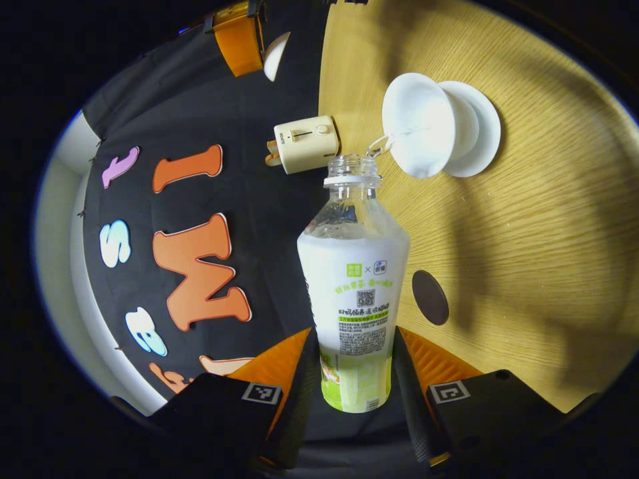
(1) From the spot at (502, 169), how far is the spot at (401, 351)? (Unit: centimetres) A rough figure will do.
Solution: 14 cm
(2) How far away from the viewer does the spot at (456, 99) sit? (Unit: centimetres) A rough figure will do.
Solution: 7 cm
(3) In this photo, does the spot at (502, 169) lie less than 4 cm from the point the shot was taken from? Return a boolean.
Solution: false
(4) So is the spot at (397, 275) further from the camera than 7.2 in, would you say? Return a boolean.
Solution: false
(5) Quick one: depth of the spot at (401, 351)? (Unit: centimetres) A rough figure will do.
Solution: 10 cm
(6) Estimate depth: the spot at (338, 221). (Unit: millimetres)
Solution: 93 mm
